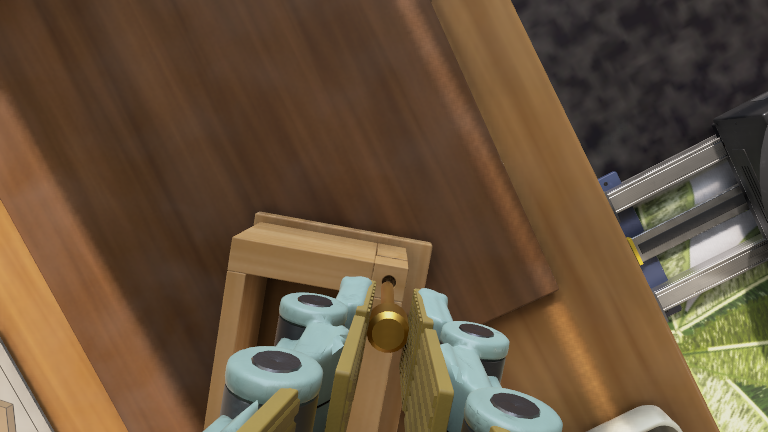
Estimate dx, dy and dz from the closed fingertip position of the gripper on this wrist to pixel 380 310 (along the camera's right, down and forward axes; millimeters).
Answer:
(-2, -9, 13)

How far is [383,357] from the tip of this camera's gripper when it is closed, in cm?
9.8

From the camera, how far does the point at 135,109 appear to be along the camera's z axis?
13.59 inches

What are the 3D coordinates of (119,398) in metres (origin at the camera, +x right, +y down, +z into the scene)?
(-0.176, 0.122, 0.368)

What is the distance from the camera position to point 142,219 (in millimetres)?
353

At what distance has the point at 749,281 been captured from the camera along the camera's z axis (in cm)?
114.3

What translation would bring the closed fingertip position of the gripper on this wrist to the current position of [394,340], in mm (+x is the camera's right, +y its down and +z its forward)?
(3, 1, 9)

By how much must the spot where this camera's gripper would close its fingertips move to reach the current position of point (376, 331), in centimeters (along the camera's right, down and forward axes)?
(-0.4, -0.2, 0.8)

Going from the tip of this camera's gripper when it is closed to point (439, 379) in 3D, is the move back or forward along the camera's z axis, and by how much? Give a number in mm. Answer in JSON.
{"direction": "back", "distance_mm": 65}

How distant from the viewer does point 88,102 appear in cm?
34.5

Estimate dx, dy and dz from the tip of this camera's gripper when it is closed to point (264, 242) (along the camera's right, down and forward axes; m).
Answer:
(-0.062, -0.031, 0.088)

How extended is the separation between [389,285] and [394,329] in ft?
0.20

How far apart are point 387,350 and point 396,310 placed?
0.59 inches

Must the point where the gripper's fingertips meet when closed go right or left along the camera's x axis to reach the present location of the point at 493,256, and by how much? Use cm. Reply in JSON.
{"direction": "right", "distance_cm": 6.9}

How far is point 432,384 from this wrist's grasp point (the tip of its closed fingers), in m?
0.06

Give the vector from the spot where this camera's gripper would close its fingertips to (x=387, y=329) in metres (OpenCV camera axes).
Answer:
(0.000, -0.003, 0.008)

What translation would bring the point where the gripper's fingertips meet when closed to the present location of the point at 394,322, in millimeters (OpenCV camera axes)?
(3, -6, 8)

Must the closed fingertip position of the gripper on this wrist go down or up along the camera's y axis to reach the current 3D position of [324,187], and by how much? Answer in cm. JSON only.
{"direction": "up", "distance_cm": 6.3}

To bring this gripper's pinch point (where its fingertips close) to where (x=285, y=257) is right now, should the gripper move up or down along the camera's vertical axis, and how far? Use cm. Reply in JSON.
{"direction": "up", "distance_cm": 2.4}
